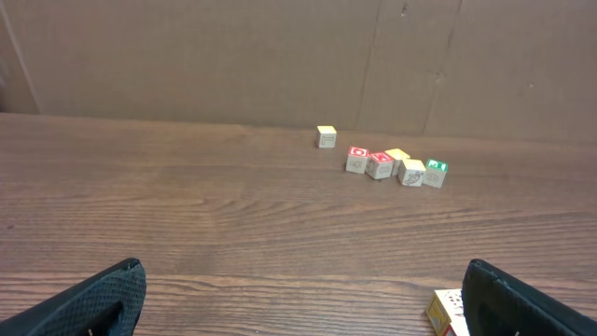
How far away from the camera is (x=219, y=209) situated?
37.7 cm

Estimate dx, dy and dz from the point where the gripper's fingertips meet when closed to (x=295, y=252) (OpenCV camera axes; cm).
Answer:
(-0.5, 5.6, 23.0)

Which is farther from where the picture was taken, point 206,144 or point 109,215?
point 206,144

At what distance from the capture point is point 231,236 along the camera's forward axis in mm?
338

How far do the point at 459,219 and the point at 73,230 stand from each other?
1.514 ft

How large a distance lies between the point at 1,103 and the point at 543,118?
110.6cm

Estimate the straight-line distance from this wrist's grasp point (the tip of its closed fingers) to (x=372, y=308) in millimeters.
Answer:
212

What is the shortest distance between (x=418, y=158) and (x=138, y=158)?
0.466 m

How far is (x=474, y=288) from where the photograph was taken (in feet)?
0.268

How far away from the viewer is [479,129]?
2.108 ft

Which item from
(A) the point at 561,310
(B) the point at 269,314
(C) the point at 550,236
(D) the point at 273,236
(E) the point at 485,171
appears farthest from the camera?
(E) the point at 485,171

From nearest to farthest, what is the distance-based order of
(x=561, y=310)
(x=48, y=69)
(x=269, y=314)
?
1. (x=561, y=310)
2. (x=269, y=314)
3. (x=48, y=69)

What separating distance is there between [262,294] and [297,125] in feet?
1.325

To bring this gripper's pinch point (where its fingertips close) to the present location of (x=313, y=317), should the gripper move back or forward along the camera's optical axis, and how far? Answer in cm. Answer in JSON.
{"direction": "forward", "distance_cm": 16.6}

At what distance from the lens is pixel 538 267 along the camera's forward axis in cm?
33.2

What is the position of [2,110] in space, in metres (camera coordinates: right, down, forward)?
(-0.596, -0.116, 0.601)

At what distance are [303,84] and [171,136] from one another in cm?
26.2

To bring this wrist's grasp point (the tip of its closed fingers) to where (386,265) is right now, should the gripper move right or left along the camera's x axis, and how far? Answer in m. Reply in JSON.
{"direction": "right", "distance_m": 0.092}

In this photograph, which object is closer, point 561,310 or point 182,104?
point 561,310

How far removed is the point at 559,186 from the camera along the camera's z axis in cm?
49.3

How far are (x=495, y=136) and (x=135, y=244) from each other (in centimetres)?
70.2

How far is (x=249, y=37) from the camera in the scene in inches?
21.23

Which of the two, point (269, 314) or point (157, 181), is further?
point (157, 181)

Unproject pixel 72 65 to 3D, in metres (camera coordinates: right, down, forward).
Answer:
(-0.425, -0.192, 0.559)

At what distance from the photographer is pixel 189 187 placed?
41.1 cm

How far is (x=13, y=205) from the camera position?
0.353m

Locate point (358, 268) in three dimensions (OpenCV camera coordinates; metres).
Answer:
(0.060, 0.103, 0.313)
